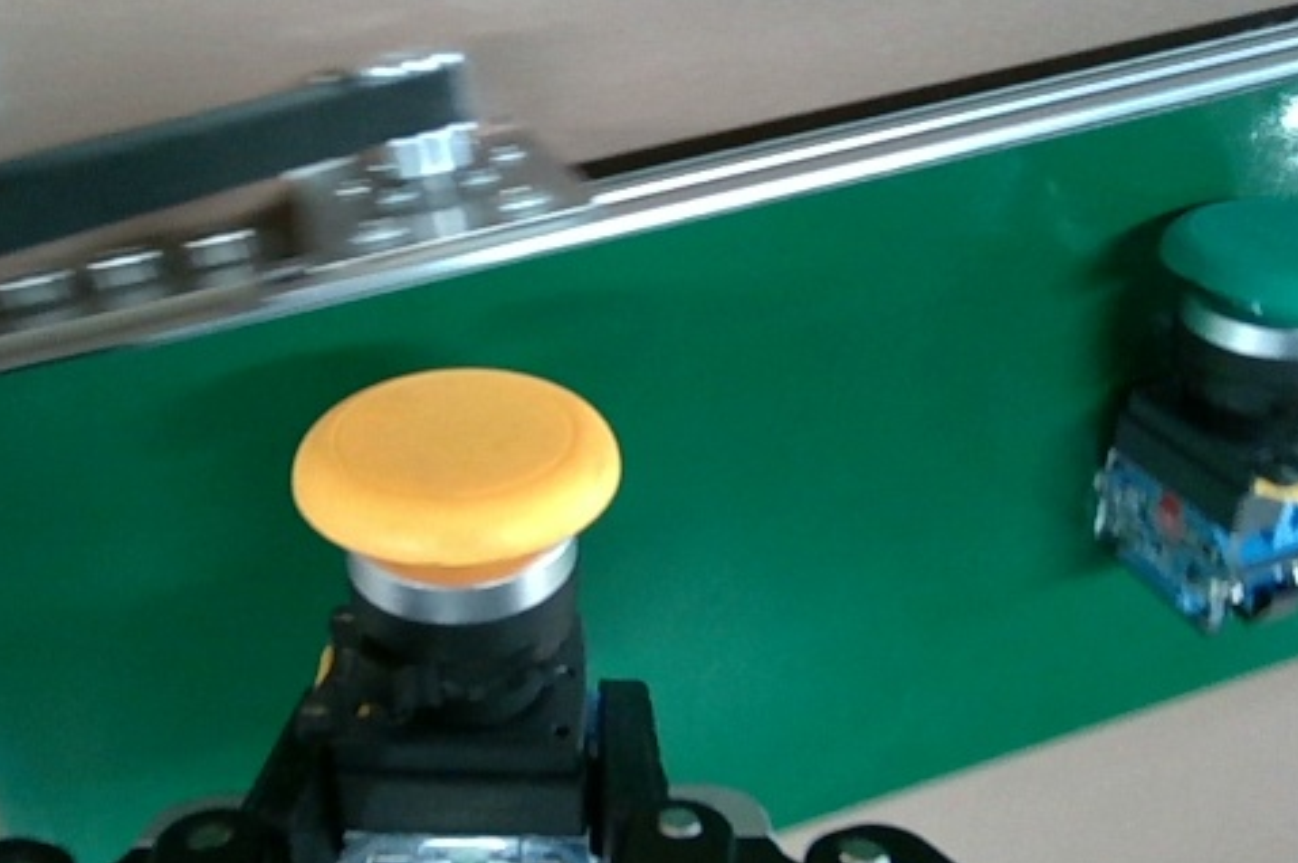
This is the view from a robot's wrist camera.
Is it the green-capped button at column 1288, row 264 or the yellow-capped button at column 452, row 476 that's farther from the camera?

Of the green-capped button at column 1288, row 264 and the yellow-capped button at column 452, row 476, the camera is farther from the green-capped button.

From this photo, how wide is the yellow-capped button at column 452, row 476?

The real width of the yellow-capped button at column 452, row 476 is roughly 1.6 in.

